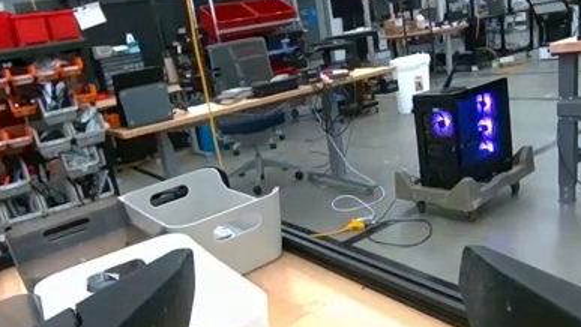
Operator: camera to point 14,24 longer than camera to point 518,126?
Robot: No
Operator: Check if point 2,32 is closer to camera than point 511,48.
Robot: Yes
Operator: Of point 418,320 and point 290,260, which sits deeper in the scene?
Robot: Point 290,260
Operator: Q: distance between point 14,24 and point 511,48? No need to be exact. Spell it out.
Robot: Thirteen feet
